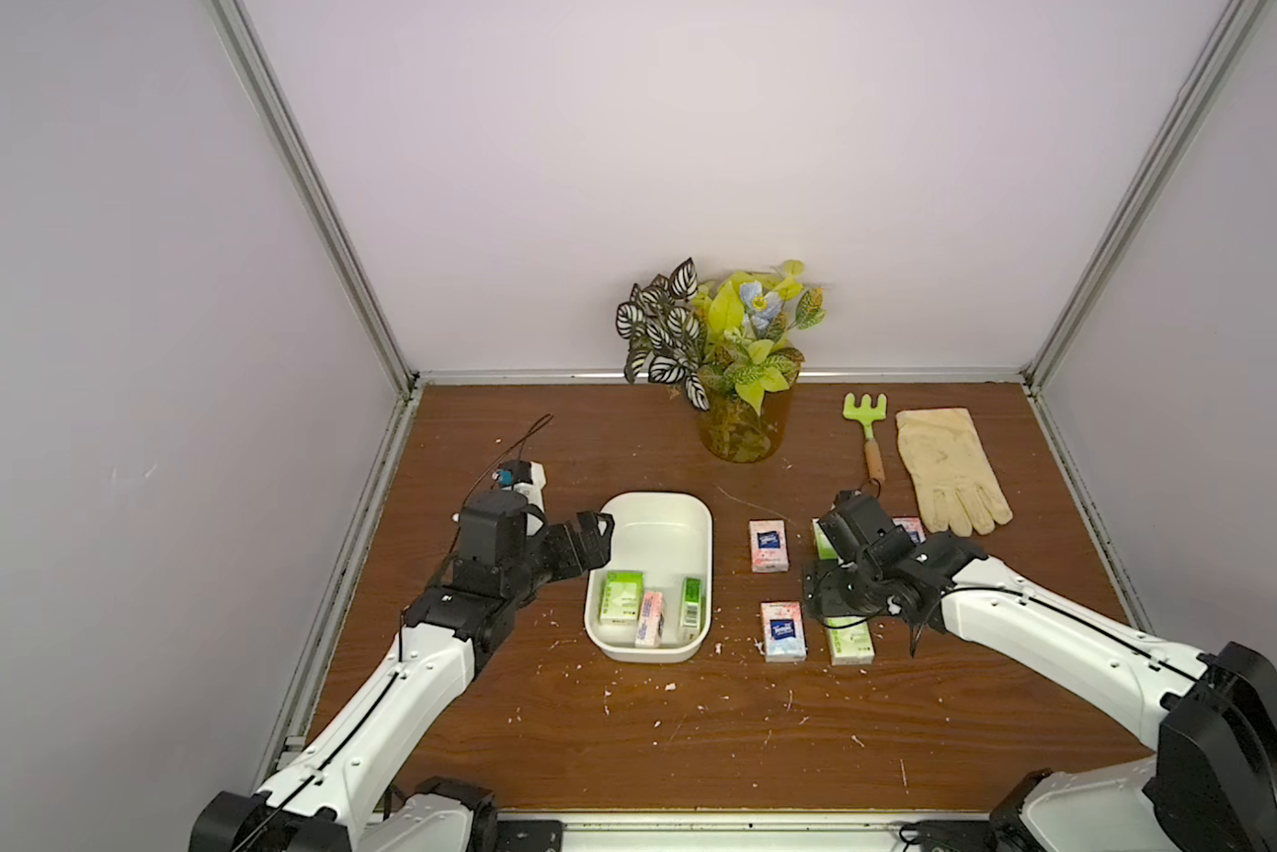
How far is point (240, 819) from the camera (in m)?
0.410
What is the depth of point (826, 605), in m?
0.769
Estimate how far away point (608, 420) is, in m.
1.173
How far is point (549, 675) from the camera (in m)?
0.888
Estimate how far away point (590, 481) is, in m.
1.097
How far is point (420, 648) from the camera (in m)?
0.556
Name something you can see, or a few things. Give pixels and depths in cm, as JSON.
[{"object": "pink tissue pack in box", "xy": [785, 636], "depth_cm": 89.1}, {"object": "amber vase with plants", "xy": [729, 338], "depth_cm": 98.2}, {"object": "narrow green tissue pack", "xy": [691, 624], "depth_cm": 87.0}]
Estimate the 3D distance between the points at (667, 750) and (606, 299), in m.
0.623
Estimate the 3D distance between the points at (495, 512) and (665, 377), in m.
0.378
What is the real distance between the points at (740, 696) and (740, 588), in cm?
15.6
